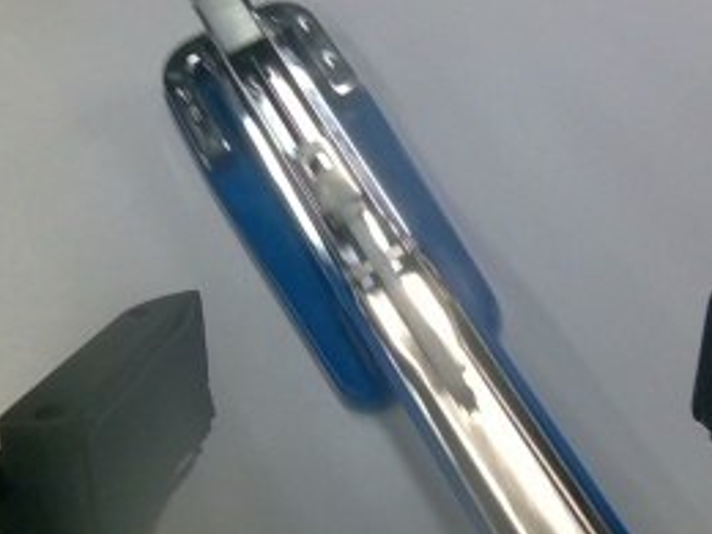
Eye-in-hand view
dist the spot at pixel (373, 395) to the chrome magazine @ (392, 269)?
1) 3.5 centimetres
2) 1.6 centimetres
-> 1
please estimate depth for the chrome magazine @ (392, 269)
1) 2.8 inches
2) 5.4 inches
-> 2
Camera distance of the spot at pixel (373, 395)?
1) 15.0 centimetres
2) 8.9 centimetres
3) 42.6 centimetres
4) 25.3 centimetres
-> 1
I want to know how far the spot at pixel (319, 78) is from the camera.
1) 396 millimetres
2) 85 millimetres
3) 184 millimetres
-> 3
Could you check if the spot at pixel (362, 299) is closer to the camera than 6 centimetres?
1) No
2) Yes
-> 1
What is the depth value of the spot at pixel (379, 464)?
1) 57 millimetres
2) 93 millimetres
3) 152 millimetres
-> 3
